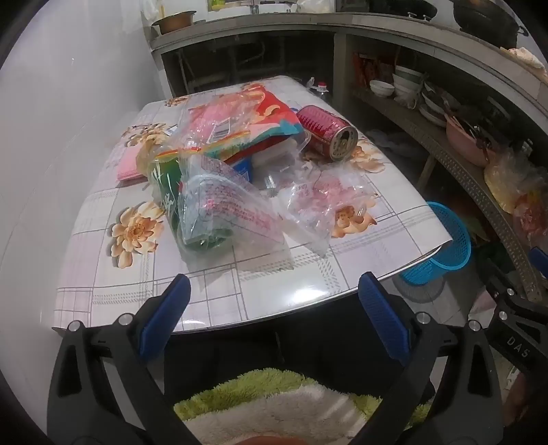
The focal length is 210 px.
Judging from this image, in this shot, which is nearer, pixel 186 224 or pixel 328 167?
pixel 186 224

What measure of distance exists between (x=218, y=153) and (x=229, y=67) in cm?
140.5

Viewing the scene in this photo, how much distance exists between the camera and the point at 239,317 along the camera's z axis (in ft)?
0.569

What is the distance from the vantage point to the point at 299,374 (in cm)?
17.2

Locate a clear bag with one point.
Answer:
[219,212]

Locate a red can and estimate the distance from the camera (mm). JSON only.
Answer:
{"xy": [325, 131], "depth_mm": 265}

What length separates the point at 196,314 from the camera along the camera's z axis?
0.575ft

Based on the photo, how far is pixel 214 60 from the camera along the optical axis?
3.861 ft

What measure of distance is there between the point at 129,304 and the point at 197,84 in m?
1.643

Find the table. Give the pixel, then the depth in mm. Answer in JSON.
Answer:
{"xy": [102, 273], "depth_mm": 197}

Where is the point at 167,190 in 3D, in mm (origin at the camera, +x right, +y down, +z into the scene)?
(-117, -30, 207)

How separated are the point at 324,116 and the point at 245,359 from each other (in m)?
0.327

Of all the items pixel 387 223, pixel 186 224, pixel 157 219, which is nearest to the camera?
pixel 186 224

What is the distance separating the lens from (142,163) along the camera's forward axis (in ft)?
0.877

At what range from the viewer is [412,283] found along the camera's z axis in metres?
0.611

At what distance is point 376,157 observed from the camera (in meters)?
0.304

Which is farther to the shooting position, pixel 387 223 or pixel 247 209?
pixel 387 223

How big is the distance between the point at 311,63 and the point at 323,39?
22.7 centimetres

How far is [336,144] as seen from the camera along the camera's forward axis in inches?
10.79

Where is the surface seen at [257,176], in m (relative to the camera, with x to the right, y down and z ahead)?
(-0.024, -0.056, 0.281)
